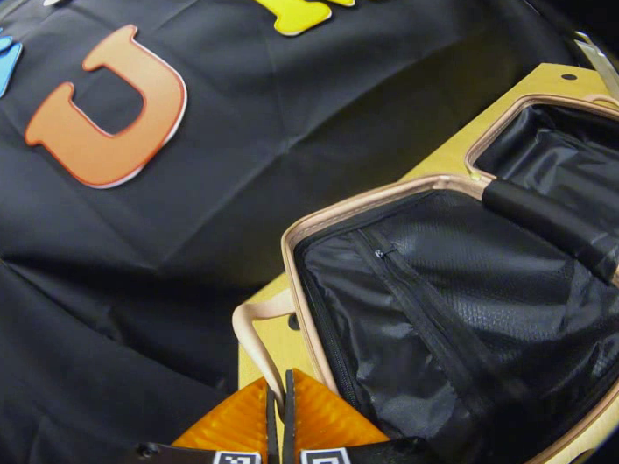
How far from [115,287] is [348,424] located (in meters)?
0.486

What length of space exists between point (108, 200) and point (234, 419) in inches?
16.88

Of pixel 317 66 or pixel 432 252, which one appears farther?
pixel 317 66

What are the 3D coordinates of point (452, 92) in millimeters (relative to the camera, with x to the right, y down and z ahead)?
(268, -297, 403)

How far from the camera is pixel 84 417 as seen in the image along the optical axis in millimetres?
245

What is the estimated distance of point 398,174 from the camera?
0.449 meters

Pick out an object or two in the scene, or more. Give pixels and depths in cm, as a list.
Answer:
- suitcase (468, 322): 17.8 cm

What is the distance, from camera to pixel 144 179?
1.191 feet

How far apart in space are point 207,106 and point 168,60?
118 mm

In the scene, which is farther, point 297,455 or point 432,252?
point 432,252

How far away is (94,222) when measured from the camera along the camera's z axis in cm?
35.8

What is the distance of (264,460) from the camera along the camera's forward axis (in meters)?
0.055

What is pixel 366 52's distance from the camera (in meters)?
0.354

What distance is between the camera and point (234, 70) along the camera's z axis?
0.334 meters

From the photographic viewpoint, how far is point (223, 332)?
1.648ft

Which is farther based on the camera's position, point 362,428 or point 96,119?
point 96,119

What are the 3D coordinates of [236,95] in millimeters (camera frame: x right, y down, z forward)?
(-99, -228, 350)

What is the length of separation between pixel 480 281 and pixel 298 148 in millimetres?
314
